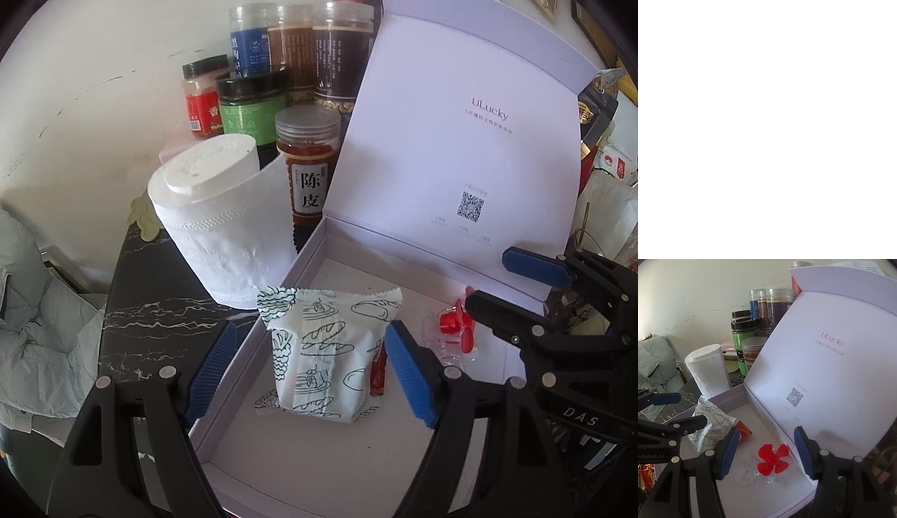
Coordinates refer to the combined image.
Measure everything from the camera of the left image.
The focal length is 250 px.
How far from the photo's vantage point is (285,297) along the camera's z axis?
14.6 centimetres

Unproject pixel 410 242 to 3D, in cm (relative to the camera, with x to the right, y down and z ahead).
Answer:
(7.8, -1.0, 18.1)

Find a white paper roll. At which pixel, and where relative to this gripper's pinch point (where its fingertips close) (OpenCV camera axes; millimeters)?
(224, 223), offset (-47, -52, -3)

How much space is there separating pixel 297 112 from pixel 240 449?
0.287m

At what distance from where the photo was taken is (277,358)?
142 mm

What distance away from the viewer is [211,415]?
118mm

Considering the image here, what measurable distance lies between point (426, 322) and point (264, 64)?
0.321 m

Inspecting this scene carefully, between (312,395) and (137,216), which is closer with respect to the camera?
(312,395)

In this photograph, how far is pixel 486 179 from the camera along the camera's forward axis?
0.148m

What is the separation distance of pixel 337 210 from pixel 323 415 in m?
0.153

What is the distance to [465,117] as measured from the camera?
144 millimetres

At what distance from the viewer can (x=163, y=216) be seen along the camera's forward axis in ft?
0.392

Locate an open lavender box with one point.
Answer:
[319, 470]

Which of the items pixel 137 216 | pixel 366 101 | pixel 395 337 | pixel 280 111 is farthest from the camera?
pixel 137 216

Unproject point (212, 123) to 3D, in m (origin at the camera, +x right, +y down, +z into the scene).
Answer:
(-0.122, -0.162, 0.254)

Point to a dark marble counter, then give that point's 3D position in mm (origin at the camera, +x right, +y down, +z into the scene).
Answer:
(156, 303), at (-160, 49, 212)

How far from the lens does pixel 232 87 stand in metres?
0.173

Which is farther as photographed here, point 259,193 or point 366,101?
point 366,101

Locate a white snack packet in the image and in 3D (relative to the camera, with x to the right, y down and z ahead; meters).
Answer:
(319,359), at (0.005, 0.062, 0.137)

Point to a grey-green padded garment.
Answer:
[44, 331]

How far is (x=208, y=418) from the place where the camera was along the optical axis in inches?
4.49

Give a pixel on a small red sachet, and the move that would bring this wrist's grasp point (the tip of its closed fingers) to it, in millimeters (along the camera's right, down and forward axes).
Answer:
(379, 375), offset (52, 57, 35)

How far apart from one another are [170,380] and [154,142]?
389 mm
